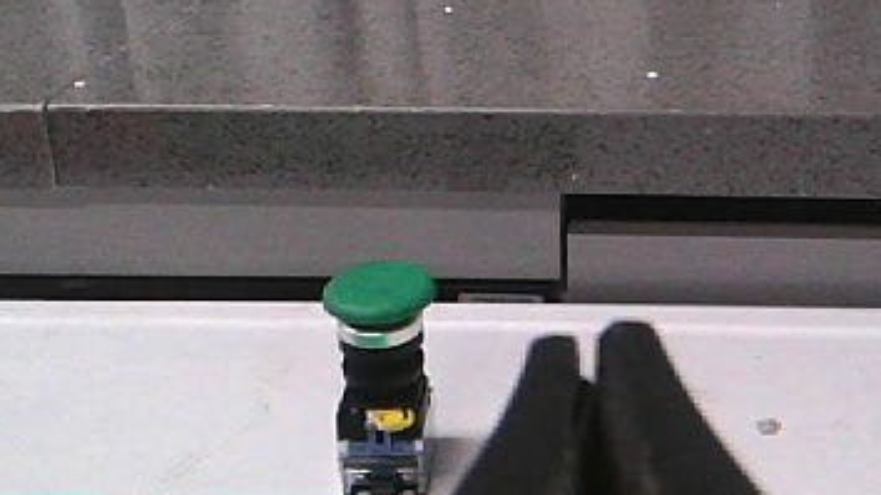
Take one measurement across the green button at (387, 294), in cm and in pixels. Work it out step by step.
Physical size ≈ 3.8 cm
Edges: (324, 294), (434, 294)
Size in pixels = 434 - 324 = 110 px
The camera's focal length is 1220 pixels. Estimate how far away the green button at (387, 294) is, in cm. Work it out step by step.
Depth = focal length · physical size / size in pixels = 1220 · 3.8 / 110 = 42.1 cm
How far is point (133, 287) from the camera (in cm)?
58.7
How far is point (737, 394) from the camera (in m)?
0.500
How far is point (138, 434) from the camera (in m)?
0.477
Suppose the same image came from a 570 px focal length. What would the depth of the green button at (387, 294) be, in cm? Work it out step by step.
Depth = focal length · physical size / size in pixels = 570 · 3.8 / 110 = 19.7 cm
